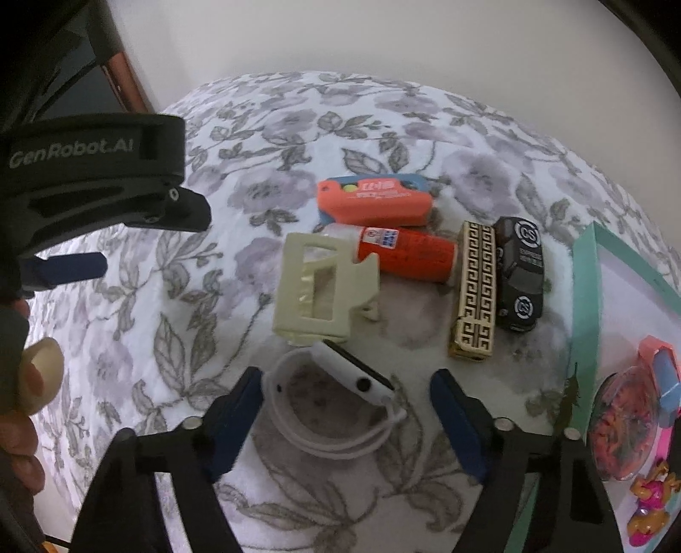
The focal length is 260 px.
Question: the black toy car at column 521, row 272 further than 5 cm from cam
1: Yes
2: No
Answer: 1

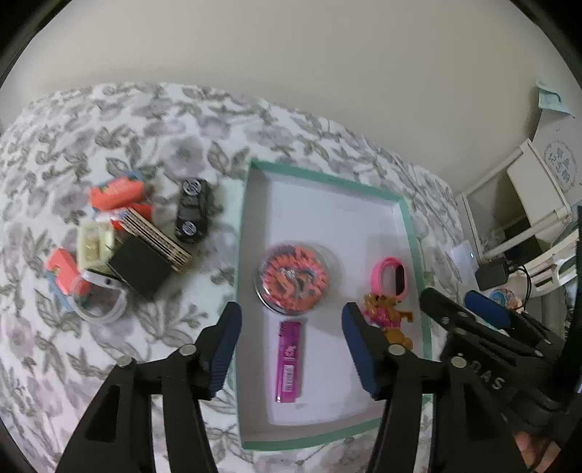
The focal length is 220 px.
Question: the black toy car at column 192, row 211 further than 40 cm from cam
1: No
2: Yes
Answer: 1

